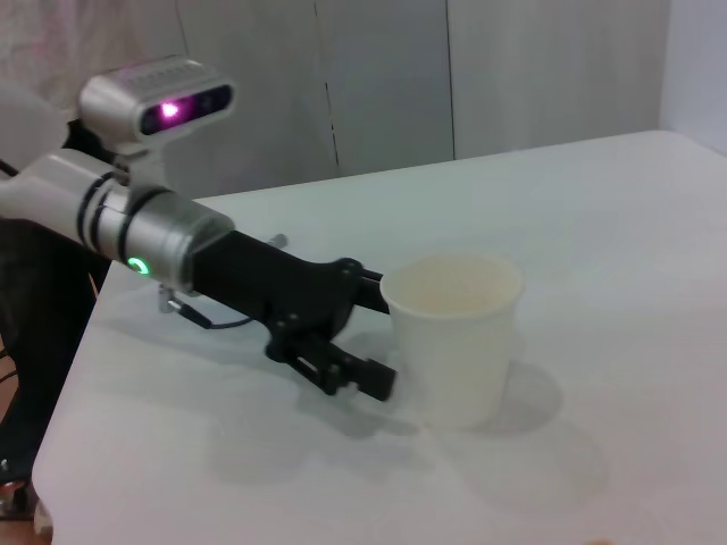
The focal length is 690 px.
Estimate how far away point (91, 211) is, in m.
0.40
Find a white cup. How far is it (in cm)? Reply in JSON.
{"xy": [450, 301], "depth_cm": 39.1}
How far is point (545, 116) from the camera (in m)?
1.49
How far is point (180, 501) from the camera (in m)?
0.36
